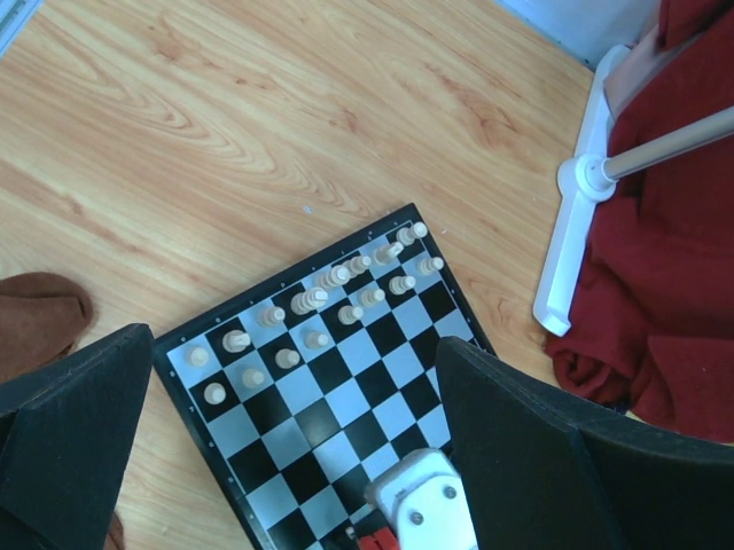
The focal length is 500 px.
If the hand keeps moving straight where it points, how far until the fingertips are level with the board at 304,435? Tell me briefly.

About 8.2 cm along the axis.

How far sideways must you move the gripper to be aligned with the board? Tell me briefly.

Looks like 0.8 cm right.

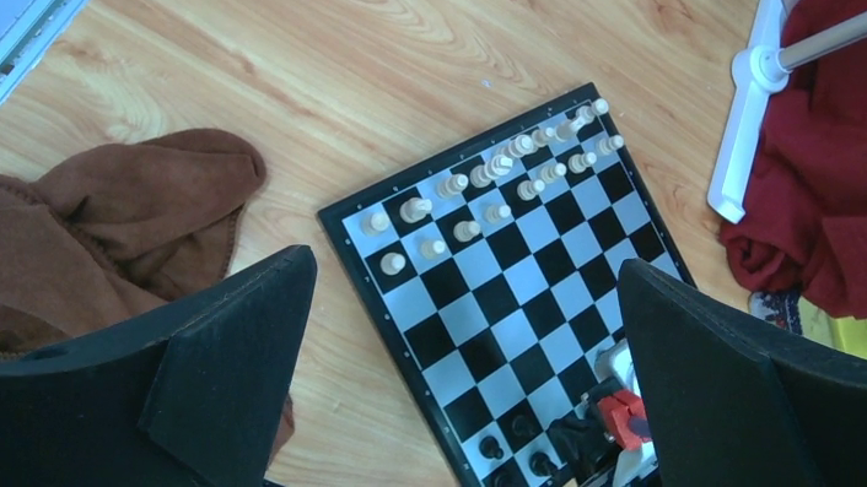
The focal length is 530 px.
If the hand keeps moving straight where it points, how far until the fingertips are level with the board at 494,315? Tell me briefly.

About 11.9 cm along the axis.

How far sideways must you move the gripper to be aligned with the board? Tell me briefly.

Looks like 2.1 cm right.

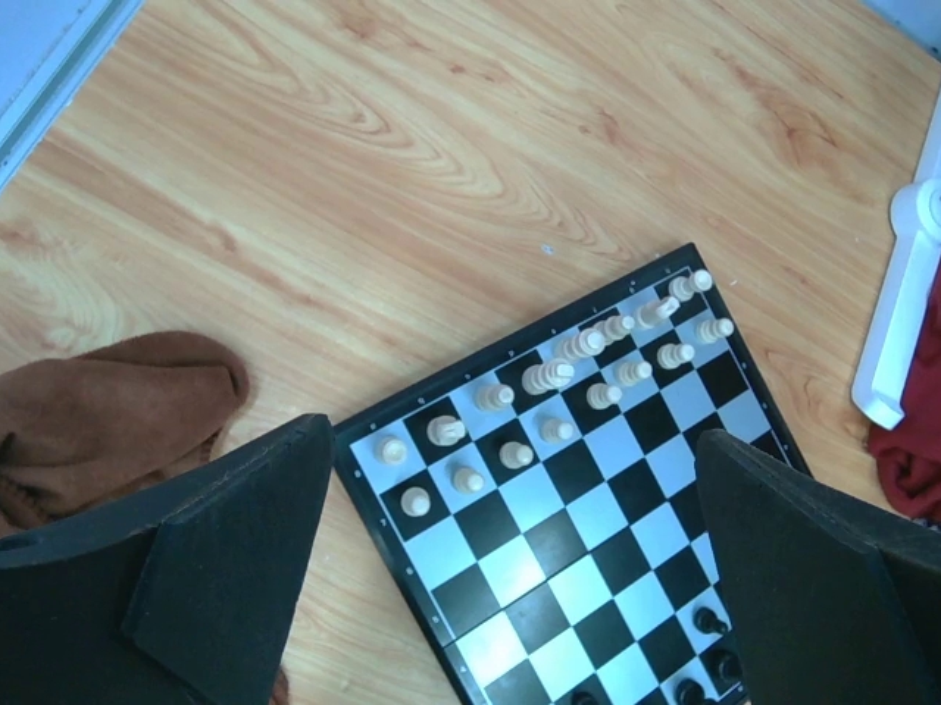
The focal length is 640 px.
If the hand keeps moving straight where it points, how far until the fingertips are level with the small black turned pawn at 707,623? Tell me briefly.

About 4.8 cm along the axis.

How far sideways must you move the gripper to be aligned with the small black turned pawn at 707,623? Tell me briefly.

Looks like 12.2 cm right.

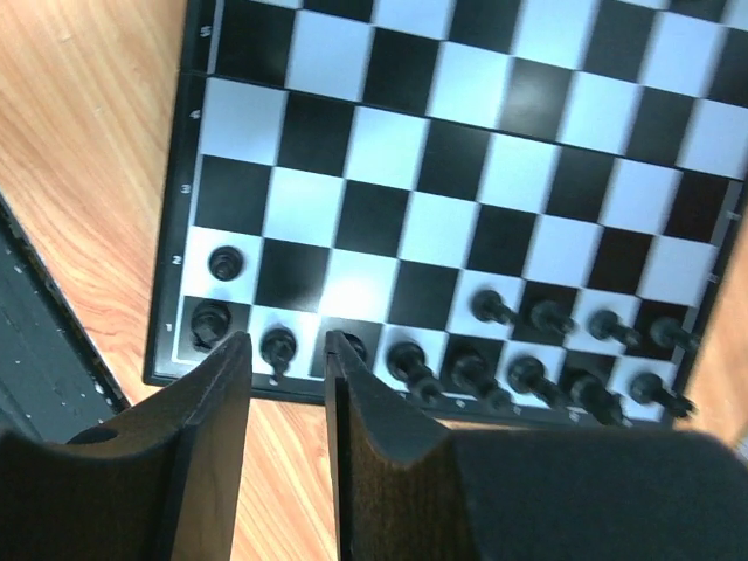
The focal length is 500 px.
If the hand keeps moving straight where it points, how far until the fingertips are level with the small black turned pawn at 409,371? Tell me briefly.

About 3.6 cm along the axis.

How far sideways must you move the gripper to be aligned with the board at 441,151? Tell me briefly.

Looks like 6.5 cm right.

